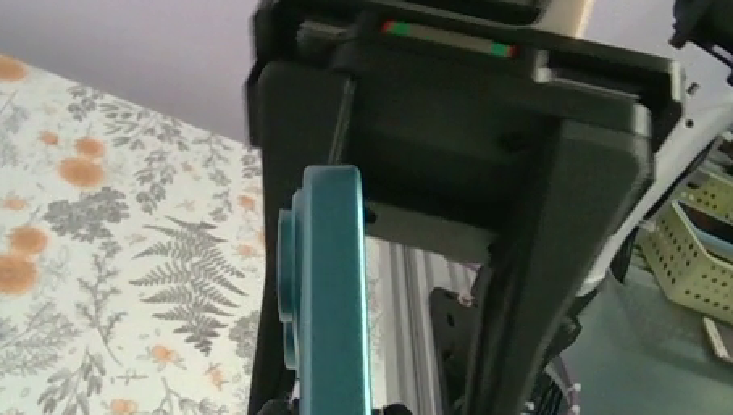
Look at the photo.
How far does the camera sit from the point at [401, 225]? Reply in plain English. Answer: About 18.9 cm from the camera.
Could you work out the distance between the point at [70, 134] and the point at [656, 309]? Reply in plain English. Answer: roughly 72.2 cm
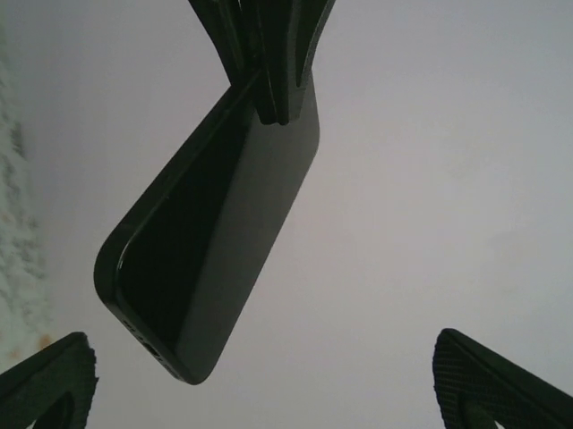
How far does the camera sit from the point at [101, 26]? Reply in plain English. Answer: About 56.5 cm from the camera.
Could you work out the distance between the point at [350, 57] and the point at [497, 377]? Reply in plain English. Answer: roughly 58.7 cm
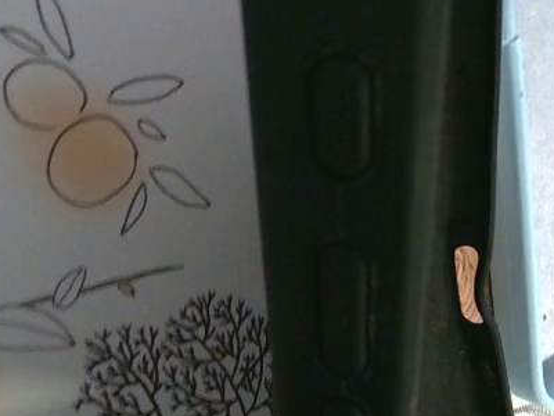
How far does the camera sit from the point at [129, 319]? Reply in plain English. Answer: About 9.0 cm from the camera.
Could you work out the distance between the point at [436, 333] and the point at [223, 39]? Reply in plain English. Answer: roughly 6.3 cm
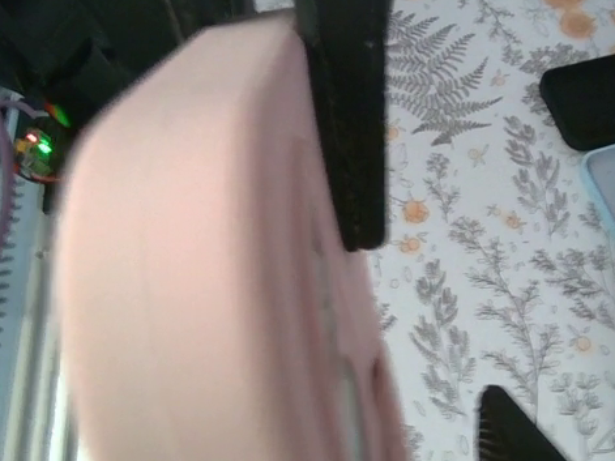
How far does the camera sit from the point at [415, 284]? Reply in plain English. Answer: About 37.9 cm from the camera.
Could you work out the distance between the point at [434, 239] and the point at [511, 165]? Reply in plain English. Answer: roughly 8.4 cm
